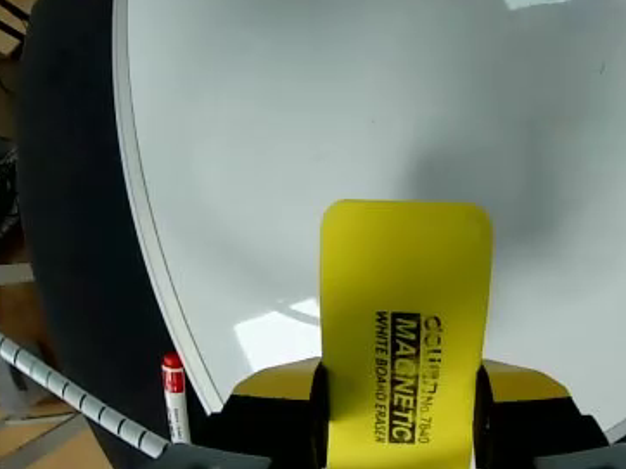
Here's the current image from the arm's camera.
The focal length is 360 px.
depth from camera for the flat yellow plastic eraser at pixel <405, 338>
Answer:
About 3.7 in.
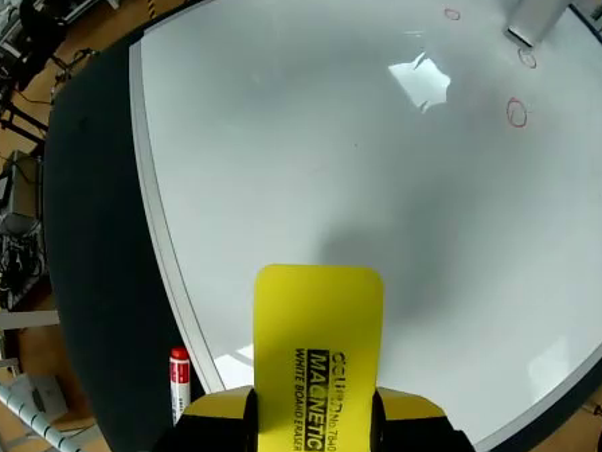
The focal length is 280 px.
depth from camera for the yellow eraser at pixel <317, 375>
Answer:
About 3.4 in.
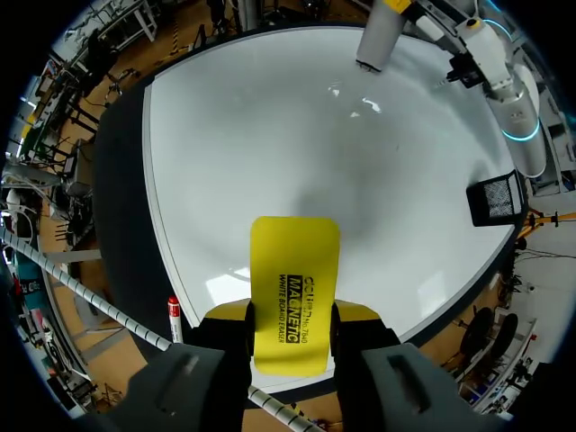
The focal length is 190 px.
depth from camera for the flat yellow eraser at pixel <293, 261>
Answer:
About 3.9 in.
